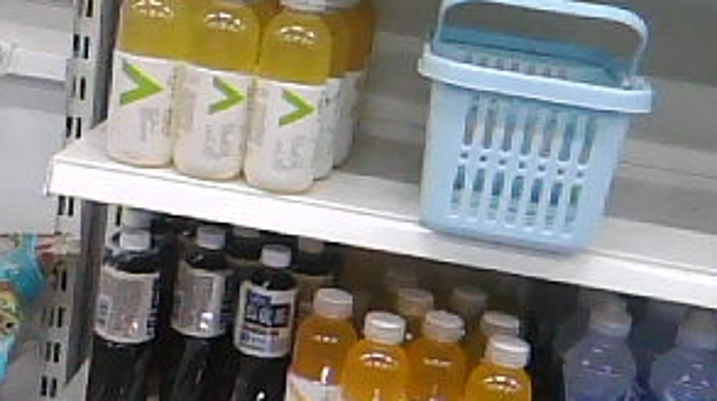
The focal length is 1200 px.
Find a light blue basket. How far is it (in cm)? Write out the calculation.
Location: (532, 113)
Endpoints: (432, 105), (626, 135)
Apparent size = √((626 - 432)² + (135 - 105)²) = 196 px
Real size ≈ 14.4 cm
Depth = focal length · real size / apparent size = 1200 · 14.4 / 196 = 88.2 cm
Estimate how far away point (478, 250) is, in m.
0.933
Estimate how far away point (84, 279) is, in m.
1.223
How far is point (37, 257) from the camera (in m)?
1.226
